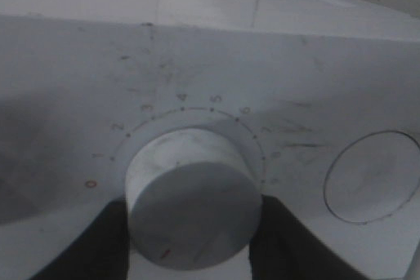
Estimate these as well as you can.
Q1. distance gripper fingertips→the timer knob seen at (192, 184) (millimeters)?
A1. 25

